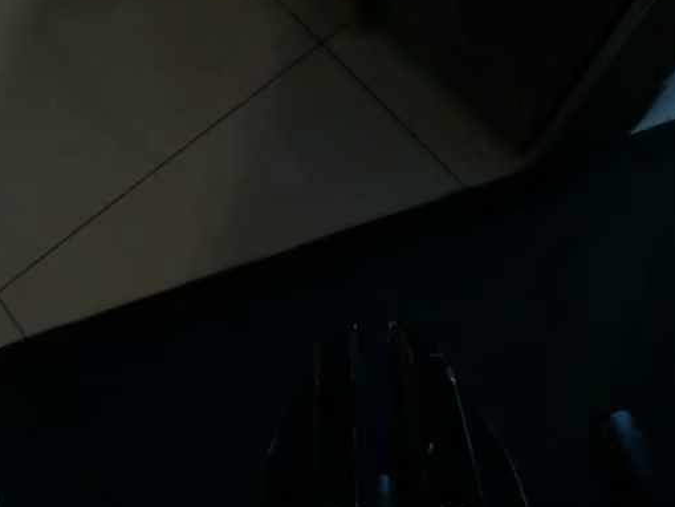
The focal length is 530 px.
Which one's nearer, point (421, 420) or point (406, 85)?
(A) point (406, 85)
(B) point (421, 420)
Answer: B
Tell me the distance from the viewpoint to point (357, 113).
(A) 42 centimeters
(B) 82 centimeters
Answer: B
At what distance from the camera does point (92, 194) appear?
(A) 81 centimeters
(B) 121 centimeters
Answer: A
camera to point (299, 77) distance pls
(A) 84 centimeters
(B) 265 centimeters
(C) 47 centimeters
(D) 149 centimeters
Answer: A
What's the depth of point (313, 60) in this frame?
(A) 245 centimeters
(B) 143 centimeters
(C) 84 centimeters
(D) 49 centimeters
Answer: C
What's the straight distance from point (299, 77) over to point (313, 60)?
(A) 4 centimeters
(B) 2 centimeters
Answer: A
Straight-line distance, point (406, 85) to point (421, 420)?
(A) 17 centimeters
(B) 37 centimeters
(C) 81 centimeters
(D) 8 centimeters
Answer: C
